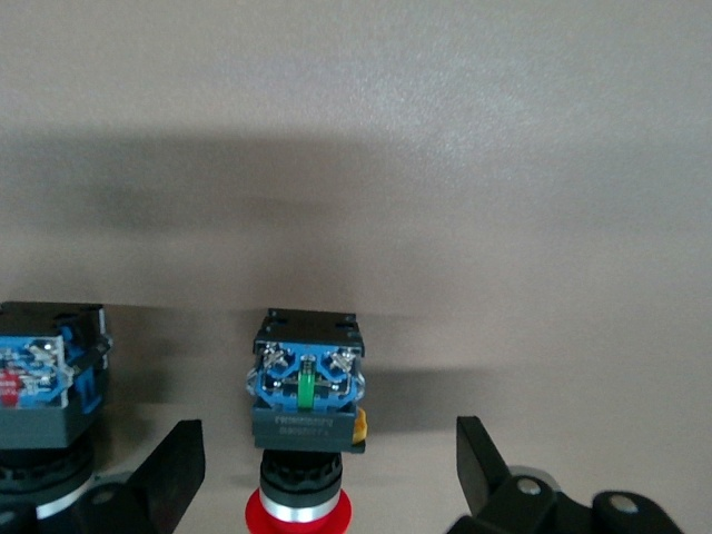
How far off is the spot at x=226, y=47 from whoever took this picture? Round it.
13 cm
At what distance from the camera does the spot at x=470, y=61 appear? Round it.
14 cm
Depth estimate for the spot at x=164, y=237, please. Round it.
15 cm
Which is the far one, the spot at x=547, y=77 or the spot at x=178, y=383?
The spot at x=178, y=383
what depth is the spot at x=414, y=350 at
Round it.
16 cm
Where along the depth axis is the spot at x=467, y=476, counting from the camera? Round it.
13 cm
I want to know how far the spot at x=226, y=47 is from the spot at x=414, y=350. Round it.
12 cm
